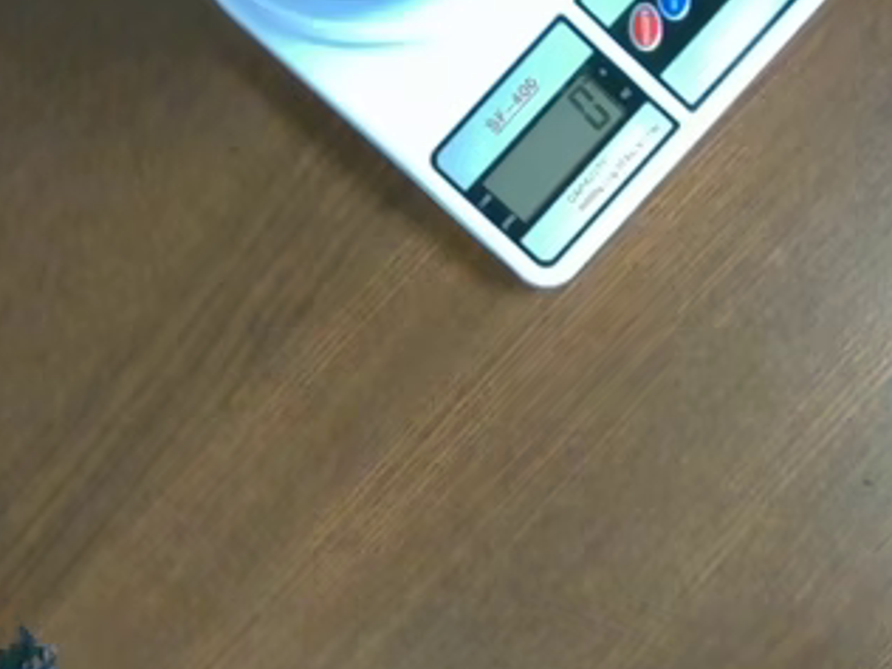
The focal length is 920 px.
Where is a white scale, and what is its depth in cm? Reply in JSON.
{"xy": [534, 77], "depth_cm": 30.8}
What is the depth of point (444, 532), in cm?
32.2
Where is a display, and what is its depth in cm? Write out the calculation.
Pixel: (585, 114)
Edges: (503, 201), (606, 92)
Size in the image = √((606 - 503)² + (201 - 92)²) = 150 px
True size ≈ 5.1 cm
Distance = focal length · true size / size in the image = 920 · 5.1 / 150 = 31.3 cm
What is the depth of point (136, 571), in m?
0.326
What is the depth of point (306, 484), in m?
0.325
